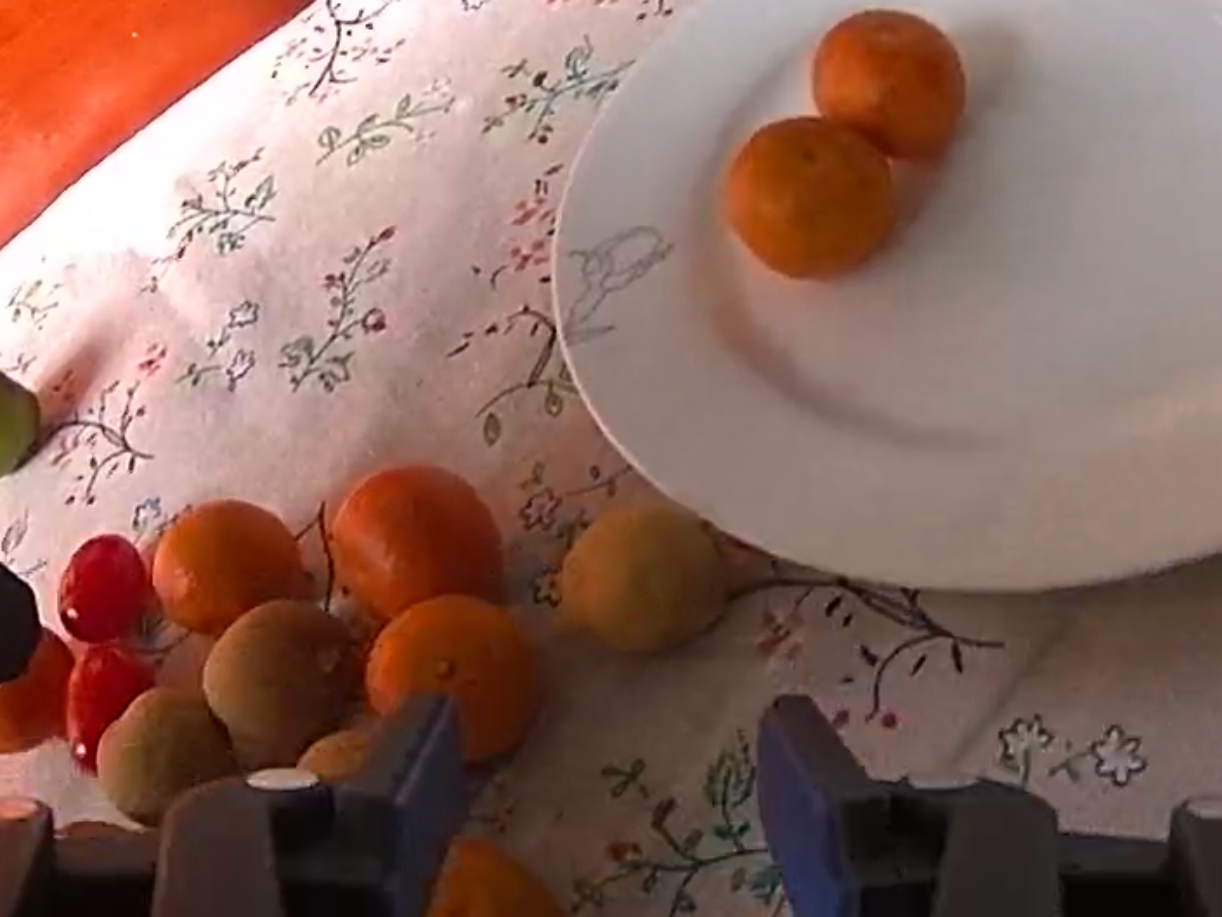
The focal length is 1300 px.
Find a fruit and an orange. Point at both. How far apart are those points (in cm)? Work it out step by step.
Fruit: at (803, 189), depth ≈ 24.3 cm
Orange: at (890, 80), depth ≈ 25.1 cm
Difference in the image plane ≈ 3.1 cm
Depth difference = 25.1 - 24.3 = 0.8 cm
Straight-line distance = √(difference in the image plane² + depth difference²) = √(3.1² + 0.8²) = 3.2 cm
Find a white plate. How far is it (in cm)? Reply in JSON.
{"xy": [1217, 236], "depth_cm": 22.1}
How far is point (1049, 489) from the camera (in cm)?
20.2
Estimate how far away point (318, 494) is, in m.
0.287
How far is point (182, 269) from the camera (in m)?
0.365
